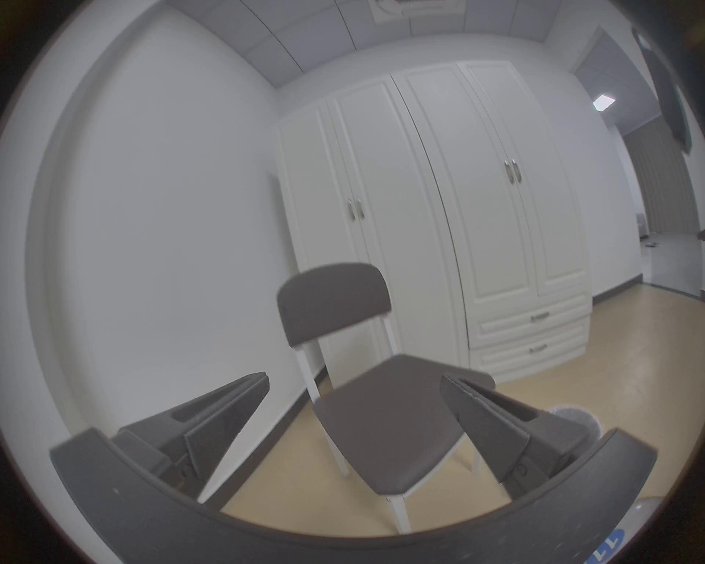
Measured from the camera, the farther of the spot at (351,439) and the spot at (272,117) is the spot at (272,117).
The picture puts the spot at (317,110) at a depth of 0.852m.
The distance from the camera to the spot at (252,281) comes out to 0.968m.
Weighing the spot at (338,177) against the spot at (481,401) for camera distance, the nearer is the spot at (481,401).
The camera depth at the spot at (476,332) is 0.807m.
